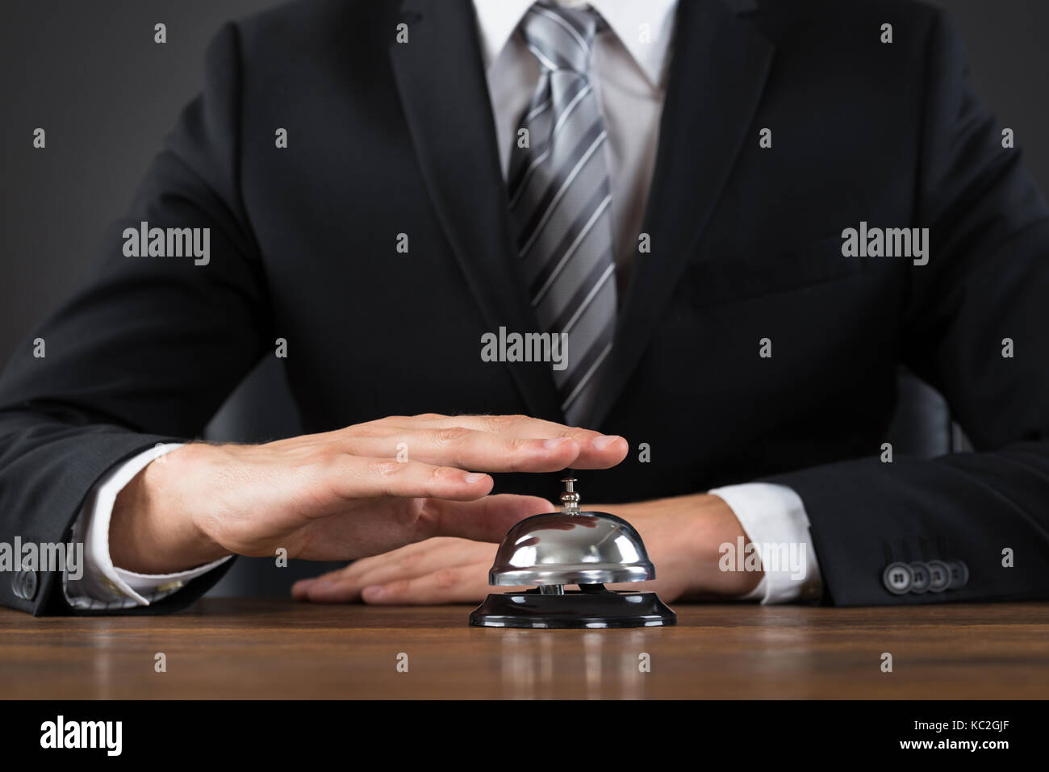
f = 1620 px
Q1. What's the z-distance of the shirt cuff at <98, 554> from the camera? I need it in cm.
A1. Approx. 80.8 centimeters

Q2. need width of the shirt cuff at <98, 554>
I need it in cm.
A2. Approx. 7.3 centimeters

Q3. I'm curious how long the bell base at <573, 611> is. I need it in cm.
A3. Approx. 8.1 centimeters

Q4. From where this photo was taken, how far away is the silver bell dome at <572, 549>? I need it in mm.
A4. Approx. 659 millimeters

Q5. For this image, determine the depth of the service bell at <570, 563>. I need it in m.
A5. Approx. 0.655 meters

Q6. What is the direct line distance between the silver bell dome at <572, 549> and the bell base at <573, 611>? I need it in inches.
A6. Approx. 1.0 inches

